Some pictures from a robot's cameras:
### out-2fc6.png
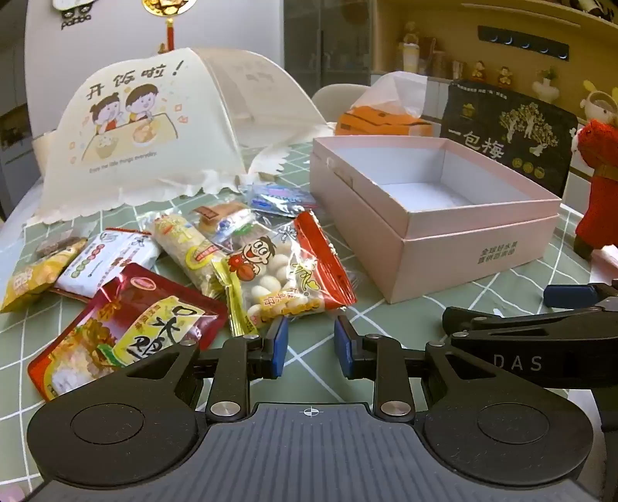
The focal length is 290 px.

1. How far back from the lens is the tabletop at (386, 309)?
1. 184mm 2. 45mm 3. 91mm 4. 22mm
1
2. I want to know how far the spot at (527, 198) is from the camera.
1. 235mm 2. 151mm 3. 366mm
1
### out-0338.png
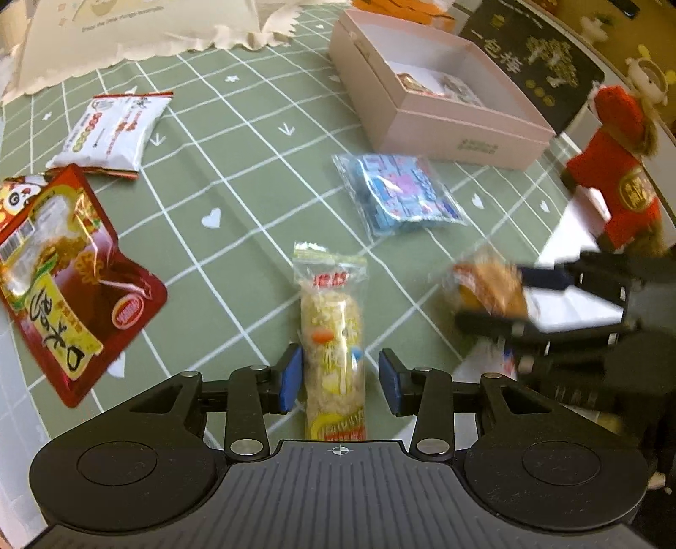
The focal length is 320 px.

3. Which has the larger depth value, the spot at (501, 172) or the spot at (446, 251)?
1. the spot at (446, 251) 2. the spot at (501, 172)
2
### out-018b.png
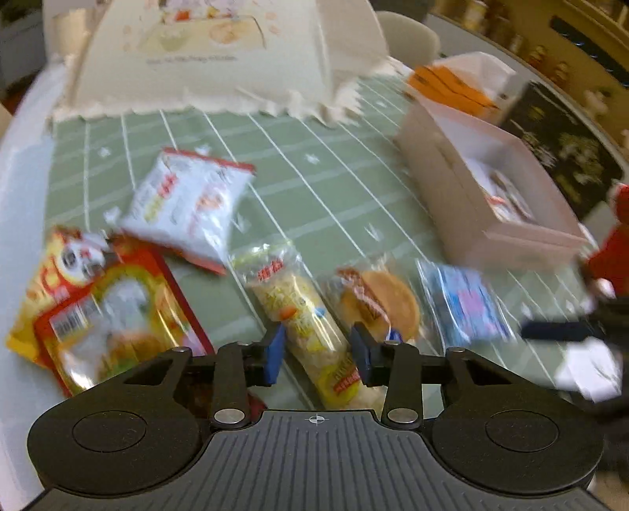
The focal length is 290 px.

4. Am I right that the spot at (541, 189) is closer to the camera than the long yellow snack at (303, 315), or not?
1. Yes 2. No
2
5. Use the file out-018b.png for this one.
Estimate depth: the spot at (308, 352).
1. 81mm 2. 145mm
2
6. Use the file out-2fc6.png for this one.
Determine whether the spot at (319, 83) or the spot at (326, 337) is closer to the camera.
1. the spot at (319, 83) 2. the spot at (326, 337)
2
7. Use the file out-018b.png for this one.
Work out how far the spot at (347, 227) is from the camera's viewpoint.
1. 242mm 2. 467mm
1
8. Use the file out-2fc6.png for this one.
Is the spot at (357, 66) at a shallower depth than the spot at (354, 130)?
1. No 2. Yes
1
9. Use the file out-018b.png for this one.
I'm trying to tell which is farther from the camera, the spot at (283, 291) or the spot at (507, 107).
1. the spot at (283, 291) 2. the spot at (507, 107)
2
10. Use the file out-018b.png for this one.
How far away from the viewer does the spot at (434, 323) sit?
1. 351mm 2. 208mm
2
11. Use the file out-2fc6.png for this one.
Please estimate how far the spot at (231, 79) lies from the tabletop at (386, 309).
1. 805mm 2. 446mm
1
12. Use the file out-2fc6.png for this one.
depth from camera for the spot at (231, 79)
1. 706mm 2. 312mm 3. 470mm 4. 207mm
1
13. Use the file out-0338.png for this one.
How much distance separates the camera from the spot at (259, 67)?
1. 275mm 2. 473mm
1
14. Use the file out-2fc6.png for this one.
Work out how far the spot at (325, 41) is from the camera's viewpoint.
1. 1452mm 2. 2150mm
1
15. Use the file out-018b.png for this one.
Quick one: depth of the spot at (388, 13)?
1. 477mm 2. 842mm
2
